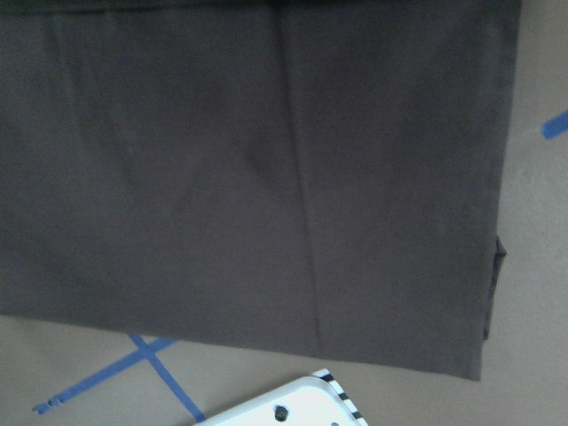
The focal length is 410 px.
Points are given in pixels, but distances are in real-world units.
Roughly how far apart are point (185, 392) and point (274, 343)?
0.111 m

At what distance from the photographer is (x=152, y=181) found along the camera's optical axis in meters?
0.299

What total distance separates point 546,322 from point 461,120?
15.3cm

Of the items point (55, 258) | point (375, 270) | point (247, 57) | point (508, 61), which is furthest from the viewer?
point (55, 258)

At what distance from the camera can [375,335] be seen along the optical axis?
0.994ft

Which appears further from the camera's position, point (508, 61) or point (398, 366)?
point (398, 366)

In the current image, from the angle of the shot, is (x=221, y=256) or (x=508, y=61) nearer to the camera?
(x=508, y=61)

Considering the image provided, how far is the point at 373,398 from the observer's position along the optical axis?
0.327 m

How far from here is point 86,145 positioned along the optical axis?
301 mm

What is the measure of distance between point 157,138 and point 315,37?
12.7 cm

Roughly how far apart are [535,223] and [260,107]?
189mm

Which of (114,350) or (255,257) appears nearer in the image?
(255,257)

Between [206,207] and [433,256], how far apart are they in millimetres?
162

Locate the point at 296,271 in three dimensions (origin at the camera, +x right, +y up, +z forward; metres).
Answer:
(0.009, -0.043, 0.300)

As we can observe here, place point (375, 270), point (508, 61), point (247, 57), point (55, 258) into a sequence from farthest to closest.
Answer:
point (55, 258) > point (375, 270) > point (247, 57) > point (508, 61)

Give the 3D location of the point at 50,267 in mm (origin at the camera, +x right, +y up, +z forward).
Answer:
(-197, -47, 343)

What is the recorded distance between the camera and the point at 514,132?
0.244m

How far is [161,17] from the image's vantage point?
261 mm

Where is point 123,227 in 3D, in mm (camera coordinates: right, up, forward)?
(-125, -12, 318)

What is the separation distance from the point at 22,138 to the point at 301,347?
0.866ft

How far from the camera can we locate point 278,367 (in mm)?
336

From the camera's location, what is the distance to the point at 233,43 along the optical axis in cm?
25.7

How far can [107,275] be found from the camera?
33.5 centimetres
